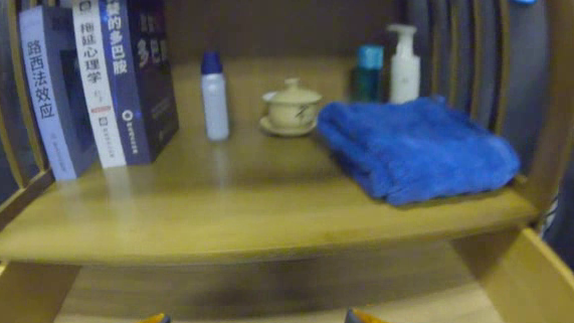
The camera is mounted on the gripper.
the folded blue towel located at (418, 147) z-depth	27.1 centimetres.
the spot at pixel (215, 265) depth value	36.6 centimetres.
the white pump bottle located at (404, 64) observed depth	44.9 centimetres.
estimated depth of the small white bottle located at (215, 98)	41.7 centimetres.
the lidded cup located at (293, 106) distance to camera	41.8 centimetres.
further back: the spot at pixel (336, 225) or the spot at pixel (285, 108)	The spot at pixel (285, 108).
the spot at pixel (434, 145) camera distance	27.7 centimetres.
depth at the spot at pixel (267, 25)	48.4 centimetres.
